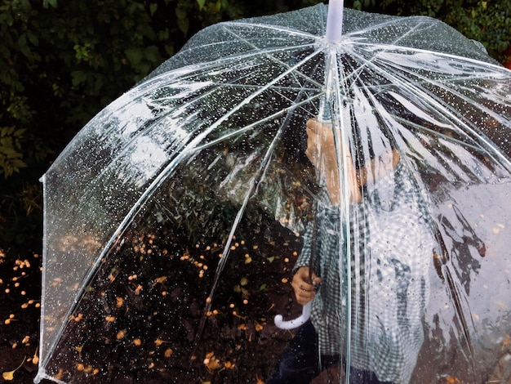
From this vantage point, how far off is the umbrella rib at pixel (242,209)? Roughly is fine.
1.4 m.
